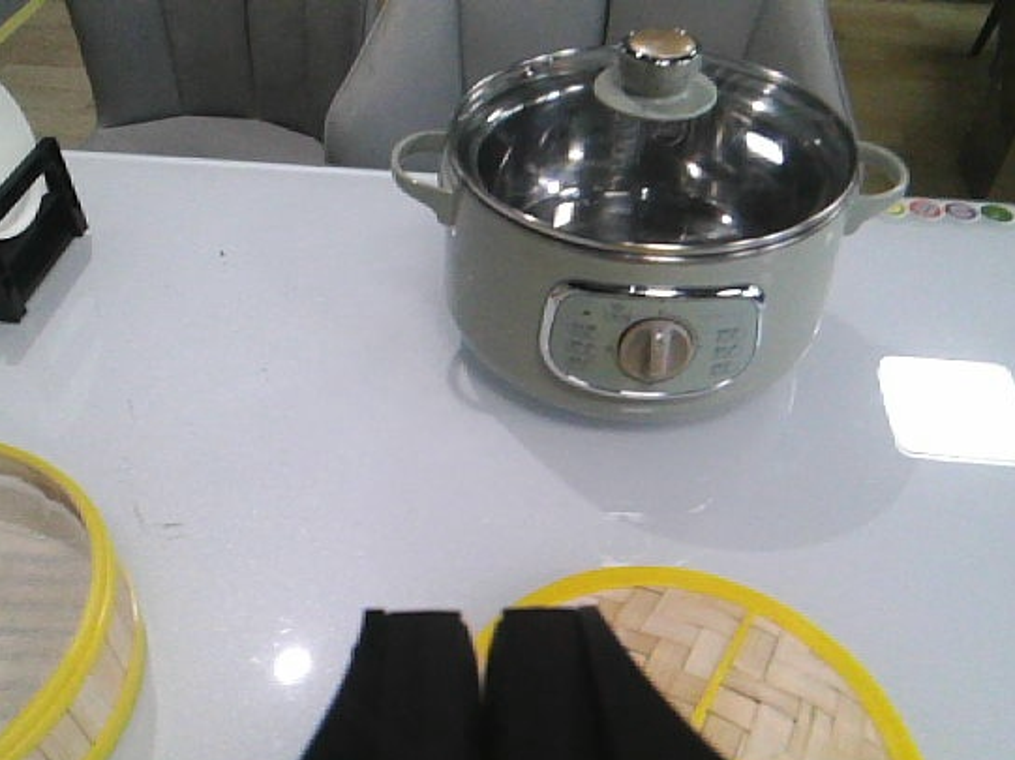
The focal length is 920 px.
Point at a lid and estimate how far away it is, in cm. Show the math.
Pixel: (625, 126)
Edges: (451, 142), (854, 142)
Size in pixels = 854 - 451 = 403 px
Physical size ≈ 23.6 cm
Distance = focal length * physical size / size in pixels = 920 * 23.6 / 403 = 53.9 cm
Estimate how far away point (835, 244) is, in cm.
52.6
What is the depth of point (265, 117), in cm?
143.6
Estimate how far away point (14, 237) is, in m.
0.645
